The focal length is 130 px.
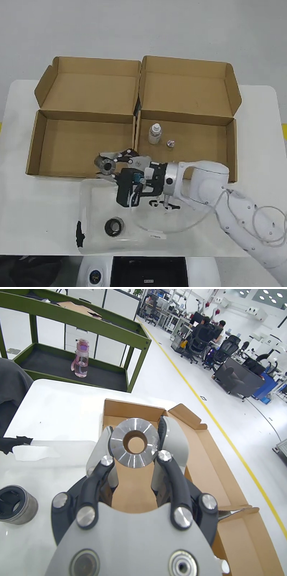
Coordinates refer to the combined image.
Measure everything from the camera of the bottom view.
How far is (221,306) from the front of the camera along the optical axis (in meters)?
5.646

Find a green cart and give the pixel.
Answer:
(85, 329)

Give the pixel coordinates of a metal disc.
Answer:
(134, 446)

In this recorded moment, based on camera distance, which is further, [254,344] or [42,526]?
[254,344]

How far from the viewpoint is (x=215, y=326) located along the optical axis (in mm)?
3638

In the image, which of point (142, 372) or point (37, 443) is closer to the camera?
point (37, 443)

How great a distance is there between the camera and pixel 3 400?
381 mm

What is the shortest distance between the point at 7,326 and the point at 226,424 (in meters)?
3.731

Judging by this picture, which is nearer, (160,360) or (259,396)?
(160,360)

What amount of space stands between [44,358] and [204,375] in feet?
12.462

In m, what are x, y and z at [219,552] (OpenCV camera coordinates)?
(0.152, 0.242, 0.251)

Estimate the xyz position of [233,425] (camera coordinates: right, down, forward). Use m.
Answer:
(1.543, -0.117, 2.225)

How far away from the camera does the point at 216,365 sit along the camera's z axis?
4179 mm

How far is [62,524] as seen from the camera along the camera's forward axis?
0.199ft

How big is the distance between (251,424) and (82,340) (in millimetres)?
3210

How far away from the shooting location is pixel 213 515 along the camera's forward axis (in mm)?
66

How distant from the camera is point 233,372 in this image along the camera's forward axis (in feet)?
10.319

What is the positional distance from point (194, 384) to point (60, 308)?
2.752 meters

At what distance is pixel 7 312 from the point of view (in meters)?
1.905
